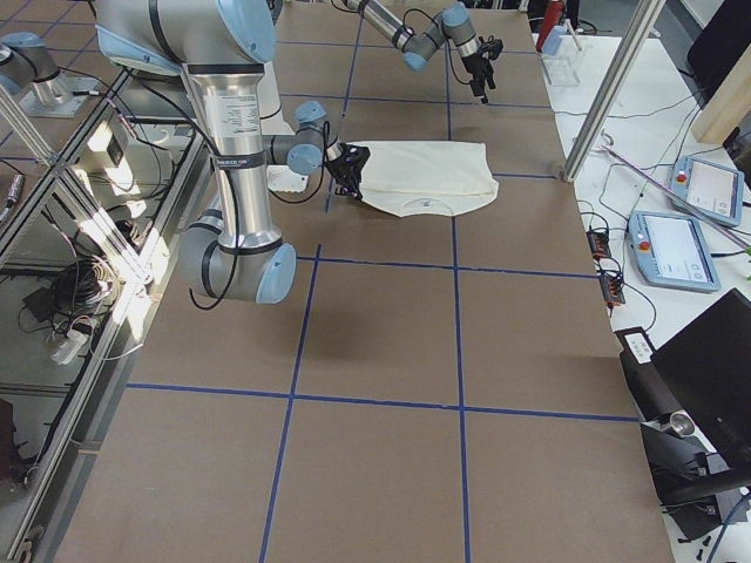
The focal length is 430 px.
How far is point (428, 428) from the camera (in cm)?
97.8
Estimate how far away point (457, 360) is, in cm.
107.3
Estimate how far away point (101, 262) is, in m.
2.019
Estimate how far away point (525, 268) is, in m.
1.239
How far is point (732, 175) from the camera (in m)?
1.568
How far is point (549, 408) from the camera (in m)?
1.004
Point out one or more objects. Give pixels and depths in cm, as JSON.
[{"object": "black stand with metal cup", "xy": [698, 494], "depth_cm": 94.5}, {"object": "white wire rack", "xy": [561, 67], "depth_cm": 200.7}, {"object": "red bottle", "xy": [550, 18], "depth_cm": 198.1}, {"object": "pink metal rod", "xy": [677, 195], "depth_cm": 150.2}, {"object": "aluminium frame post", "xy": [645, 20], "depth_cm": 101.3}, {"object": "wooden board", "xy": [729, 107], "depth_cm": 159.2}]
